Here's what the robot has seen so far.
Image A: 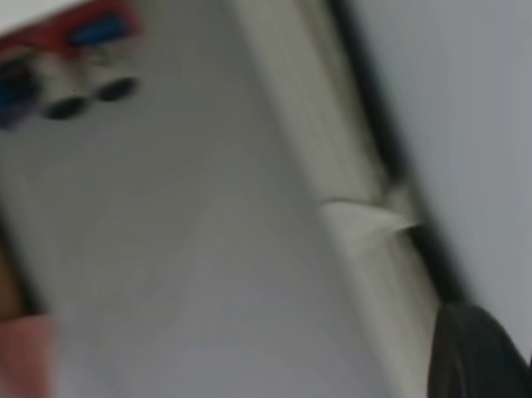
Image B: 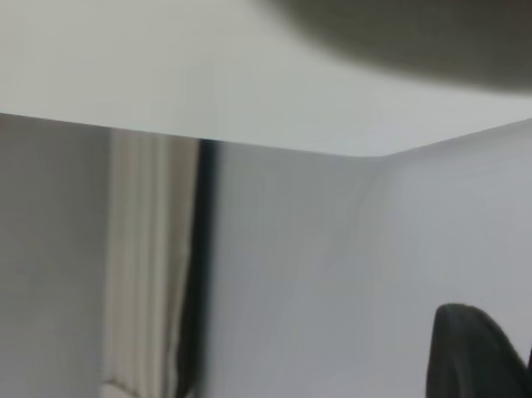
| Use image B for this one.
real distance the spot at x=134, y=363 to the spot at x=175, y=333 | 9 centimeters. |
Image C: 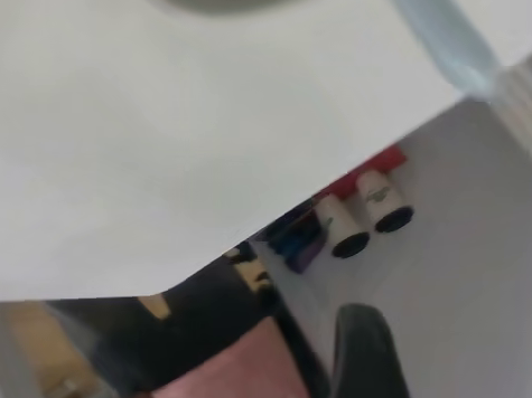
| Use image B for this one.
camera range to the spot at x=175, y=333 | 114 centimeters. |
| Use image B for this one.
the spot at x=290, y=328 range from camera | 83 centimeters. |
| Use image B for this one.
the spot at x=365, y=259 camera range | 67 centimeters. |
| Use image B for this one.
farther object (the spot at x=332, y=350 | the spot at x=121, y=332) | The spot at x=121, y=332. |
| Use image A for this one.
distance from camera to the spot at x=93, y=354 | 142 centimeters. |
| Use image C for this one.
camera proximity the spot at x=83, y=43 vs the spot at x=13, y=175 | The spot at x=83, y=43. |
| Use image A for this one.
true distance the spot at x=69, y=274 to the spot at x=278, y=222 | 44 centimeters. |
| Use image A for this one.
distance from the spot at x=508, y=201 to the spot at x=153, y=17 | 82 centimeters. |
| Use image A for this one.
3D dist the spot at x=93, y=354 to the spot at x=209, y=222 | 37 centimeters. |
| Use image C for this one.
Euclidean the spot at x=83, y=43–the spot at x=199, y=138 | 16 centimeters. |
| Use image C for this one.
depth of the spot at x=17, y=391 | 104 centimeters. |
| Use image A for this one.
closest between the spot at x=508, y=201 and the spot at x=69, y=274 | The spot at x=508, y=201. |
